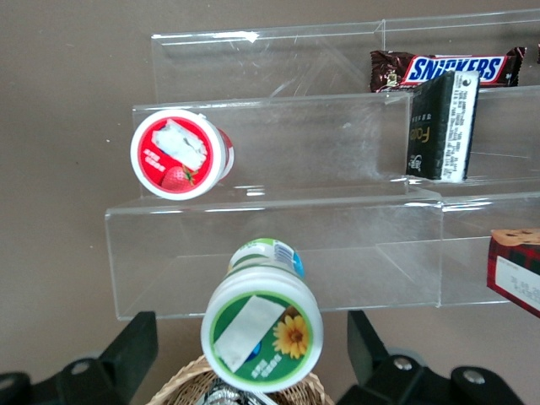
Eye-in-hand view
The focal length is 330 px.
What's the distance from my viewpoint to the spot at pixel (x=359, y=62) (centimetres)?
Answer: I'd estimate 34.9 centimetres.
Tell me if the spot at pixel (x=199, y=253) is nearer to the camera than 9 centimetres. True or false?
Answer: false
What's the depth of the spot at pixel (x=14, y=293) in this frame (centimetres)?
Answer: That's 38.6 centimetres.
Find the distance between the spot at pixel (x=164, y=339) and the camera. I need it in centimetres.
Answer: 39.4 centimetres from the camera.
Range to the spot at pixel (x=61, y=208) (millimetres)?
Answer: It's roughly 372 millimetres from the lens.
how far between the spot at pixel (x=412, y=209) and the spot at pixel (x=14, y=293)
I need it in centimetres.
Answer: The distance is about 44.9 centimetres.
